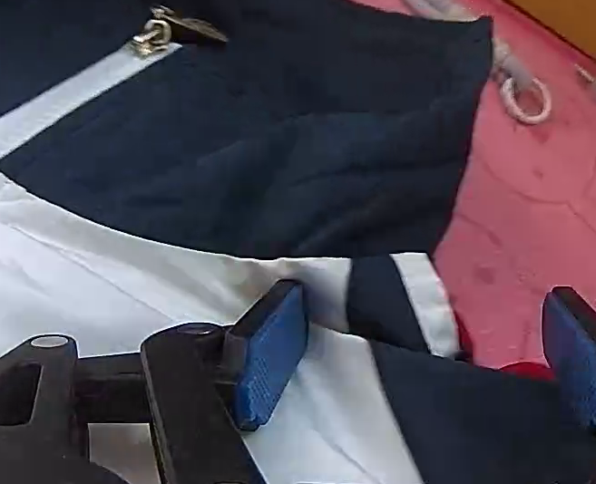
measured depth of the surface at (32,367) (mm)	92
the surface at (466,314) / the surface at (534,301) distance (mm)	27
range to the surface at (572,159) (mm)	257
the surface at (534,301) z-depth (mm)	208
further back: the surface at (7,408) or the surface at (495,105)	surface at (495,105)
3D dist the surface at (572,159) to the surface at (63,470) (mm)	240
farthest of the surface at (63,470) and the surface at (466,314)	surface at (466,314)
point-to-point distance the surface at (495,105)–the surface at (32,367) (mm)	219
